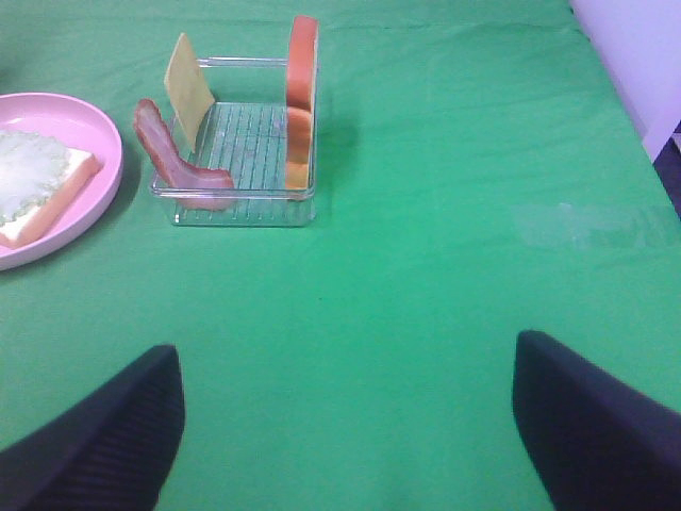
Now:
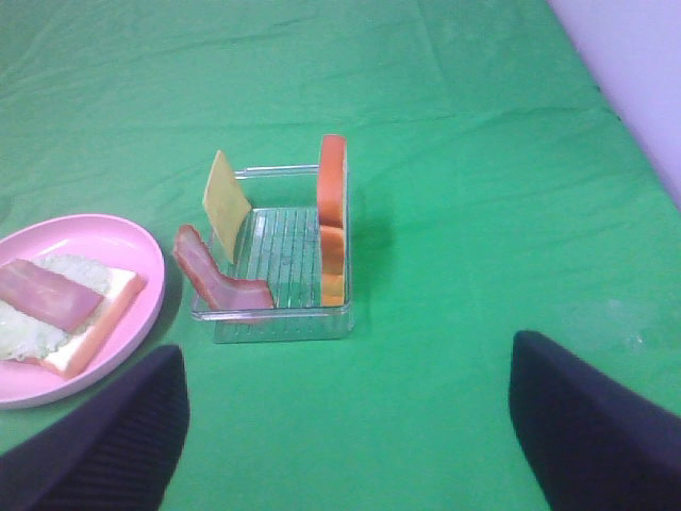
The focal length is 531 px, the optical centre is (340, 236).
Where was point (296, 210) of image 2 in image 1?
[262, 106]
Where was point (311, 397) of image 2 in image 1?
[269, 277]
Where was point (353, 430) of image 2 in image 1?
[309, 307]
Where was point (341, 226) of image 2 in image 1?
[309, 109]
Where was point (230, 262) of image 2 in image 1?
[191, 151]
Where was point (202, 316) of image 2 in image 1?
[162, 193]
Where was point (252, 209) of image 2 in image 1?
[216, 102]
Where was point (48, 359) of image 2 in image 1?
[3, 228]
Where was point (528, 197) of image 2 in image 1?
[493, 107]
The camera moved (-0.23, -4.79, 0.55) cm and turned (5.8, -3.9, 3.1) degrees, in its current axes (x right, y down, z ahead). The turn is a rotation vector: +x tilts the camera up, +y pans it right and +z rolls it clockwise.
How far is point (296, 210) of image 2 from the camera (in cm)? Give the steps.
Same point in image 1: (262, 106)
Lens distortion: small
Without the rotation = (262, 106) rotated by (-5.8, 3.9, -3.1) degrees = (294, 166)
Disparity in y = 166 - 210 = -44 px
Pixels from centre = 166 - 236 = -70 px
Depth = (focal length * move down - pixels from centre * move ahead) / disparity = (531 * (-4.79) - (-70) * 0.55) / (-44) = (-2543.49 - (-38.5)) / (-44) = -2504.99 / (-44) = 56.9 cm
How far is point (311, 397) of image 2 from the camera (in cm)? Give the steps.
Same point in image 1: (269, 277)
Lens distortion: small
Without the rotation = (269, 277) rotated by (-5.8, 3.9, -3.1) degrees = (309, 334)
Disparity in y = 334 - 397 = -63 px
Pixels from centre = 334 - 236 = 98 px
Depth = (focal length * move down - pixels from centre * move ahead) / disparity = (531 * (-4.79) - 98 * 0.55) / (-63) = (-2543.49 - 53.9) / (-63) = -2597.39 / (-63) = 41.2 cm
